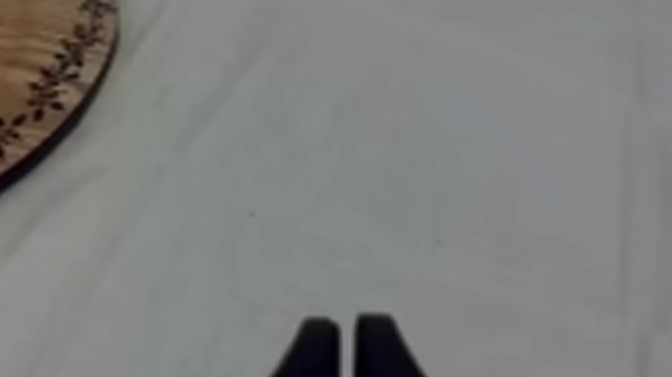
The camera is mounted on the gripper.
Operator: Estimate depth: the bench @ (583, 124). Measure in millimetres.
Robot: About 438 mm.
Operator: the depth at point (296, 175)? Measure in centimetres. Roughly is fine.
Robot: Point (296, 175) sits about 37 cm away.
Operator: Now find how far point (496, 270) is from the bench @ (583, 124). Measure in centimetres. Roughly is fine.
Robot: About 14 cm.
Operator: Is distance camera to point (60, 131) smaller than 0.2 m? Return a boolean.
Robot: False
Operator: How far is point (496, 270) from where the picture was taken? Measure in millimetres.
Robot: The depth is 350 mm.
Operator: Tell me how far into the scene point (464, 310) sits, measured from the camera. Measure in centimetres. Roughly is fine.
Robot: The camera is 33 cm from point (464, 310).
